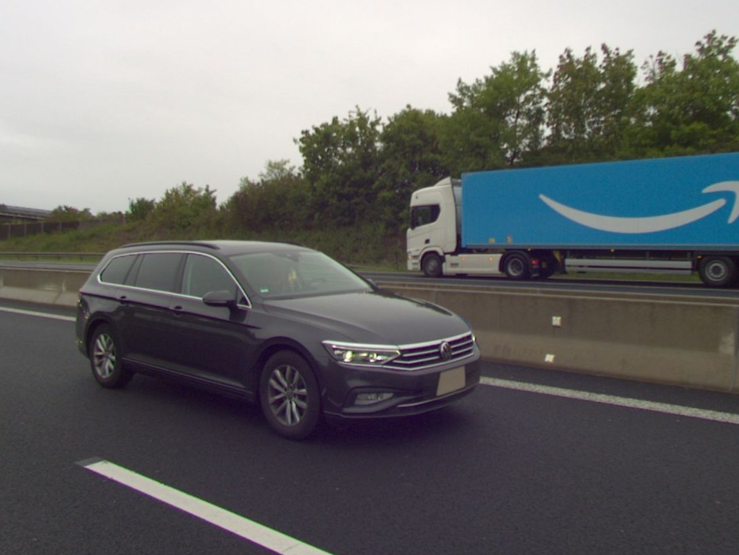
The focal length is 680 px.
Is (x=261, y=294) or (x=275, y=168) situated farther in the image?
(x=275, y=168)

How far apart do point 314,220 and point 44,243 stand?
38.4m

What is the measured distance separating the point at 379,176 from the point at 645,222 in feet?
79.9

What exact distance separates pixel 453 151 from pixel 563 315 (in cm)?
2920

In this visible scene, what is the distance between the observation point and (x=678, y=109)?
30497mm

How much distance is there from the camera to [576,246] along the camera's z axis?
2353 centimetres

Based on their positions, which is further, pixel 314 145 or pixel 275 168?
pixel 275 168

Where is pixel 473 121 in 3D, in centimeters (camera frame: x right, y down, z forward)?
(534, -779, 3435)

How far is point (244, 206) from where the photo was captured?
1942 inches

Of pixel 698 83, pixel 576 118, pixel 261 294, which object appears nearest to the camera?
pixel 261 294

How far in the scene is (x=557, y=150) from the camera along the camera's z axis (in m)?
36.6

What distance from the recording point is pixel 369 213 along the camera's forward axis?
4209 cm

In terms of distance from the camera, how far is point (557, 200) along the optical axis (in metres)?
23.9

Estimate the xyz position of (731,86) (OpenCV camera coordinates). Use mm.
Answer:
(16075, -8282, 29851)

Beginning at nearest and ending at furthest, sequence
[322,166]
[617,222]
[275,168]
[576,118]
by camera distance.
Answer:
1. [617,222]
2. [576,118]
3. [322,166]
4. [275,168]

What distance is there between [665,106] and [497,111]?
8782 millimetres

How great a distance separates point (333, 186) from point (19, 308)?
28.9 meters

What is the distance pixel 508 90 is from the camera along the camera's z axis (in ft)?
117

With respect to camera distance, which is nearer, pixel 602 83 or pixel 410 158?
pixel 602 83

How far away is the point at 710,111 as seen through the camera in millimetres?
31397

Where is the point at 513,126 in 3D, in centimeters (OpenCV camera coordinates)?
(797, -811, 3702)

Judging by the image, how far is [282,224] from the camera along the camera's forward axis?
47.7 m

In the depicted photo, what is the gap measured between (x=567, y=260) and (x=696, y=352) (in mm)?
17588
